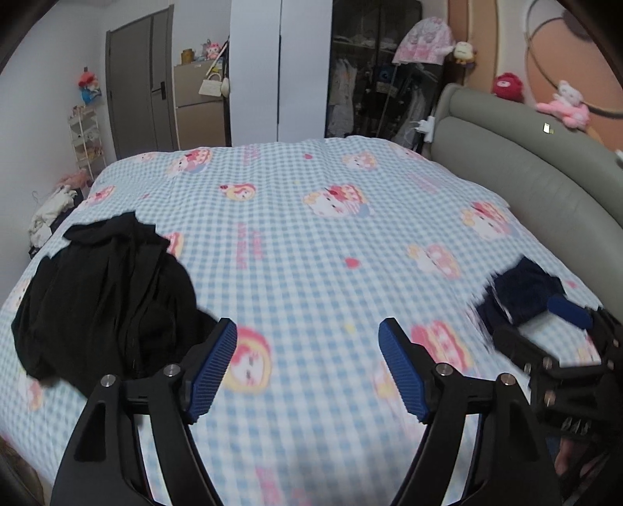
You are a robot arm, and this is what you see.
Query: How far from the camera would you say the point at [449, 109] is? Answer in cm.
Result: Roughly 101.1 centimetres from the viewpoint.
Query: How far from the camera would you say the point at [267, 308] is? Answer in cm.
Result: Roughly 44.3 centimetres from the viewpoint.
Query: How far from the camera would you say the point at [453, 164] is? Answer in cm.
Result: Roughly 103.7 centimetres from the viewpoint.
Query: How far from the camera would you say the point at [413, 172] is? Answer in cm.
Result: Roughly 88.1 centimetres from the viewpoint.
Query: How far from the camera would you say the point at [323, 60] is? Answer in cm.
Result: Roughly 132.5 centimetres from the viewpoint.
Query: How far from the camera would you say the point at [279, 128] is? Answer in cm.
Result: Roughly 166.8 centimetres from the viewpoint.
Query: i need the depth for the point at [131, 144]
Answer in cm.
Result: It's roughly 184.3 centimetres from the lens.
